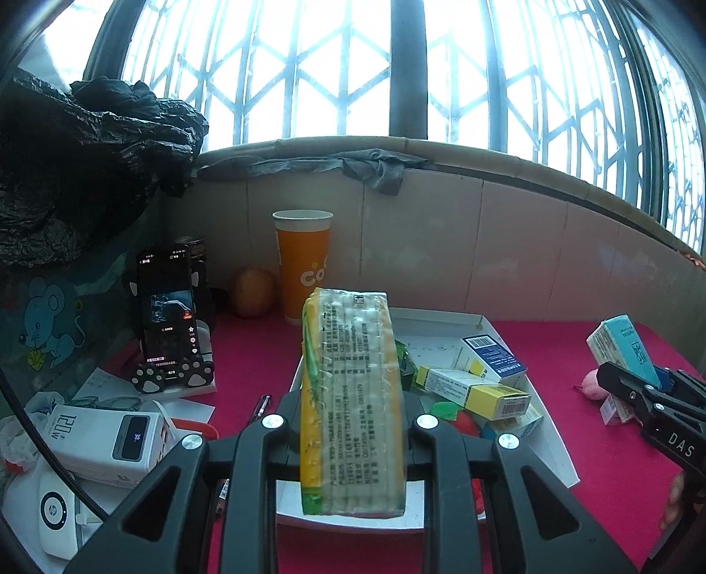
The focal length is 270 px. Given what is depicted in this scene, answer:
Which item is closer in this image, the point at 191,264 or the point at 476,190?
the point at 191,264

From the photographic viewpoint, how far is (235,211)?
425 mm

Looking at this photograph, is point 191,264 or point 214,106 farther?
point 214,106

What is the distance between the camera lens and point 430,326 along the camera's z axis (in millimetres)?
403

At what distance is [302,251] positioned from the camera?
35.9cm

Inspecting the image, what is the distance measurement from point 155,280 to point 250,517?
0.312m

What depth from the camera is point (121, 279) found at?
296mm

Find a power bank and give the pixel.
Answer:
(110,442)

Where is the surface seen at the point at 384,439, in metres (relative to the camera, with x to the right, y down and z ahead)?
(0.010, 0.038, 0.066)

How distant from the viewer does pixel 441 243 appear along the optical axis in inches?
16.77

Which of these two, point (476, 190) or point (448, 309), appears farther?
point (448, 309)

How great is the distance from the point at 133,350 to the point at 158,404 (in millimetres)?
156

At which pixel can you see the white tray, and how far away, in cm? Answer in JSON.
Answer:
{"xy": [555, 451], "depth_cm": 16.8}

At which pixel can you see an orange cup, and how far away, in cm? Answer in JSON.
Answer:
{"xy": [305, 265], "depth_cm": 37.0}

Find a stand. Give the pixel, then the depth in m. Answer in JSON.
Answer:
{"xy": [197, 371], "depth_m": 0.254}

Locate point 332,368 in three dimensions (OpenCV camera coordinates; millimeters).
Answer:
(-5, 21, 79)

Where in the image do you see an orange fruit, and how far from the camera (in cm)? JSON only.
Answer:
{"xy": [252, 292], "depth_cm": 39.5}

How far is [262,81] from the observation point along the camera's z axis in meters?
0.504

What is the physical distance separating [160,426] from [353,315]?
0.215 metres

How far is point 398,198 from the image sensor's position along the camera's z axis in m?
0.403

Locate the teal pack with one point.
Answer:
(624, 349)

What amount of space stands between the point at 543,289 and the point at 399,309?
0.313m

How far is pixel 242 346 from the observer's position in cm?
35.5
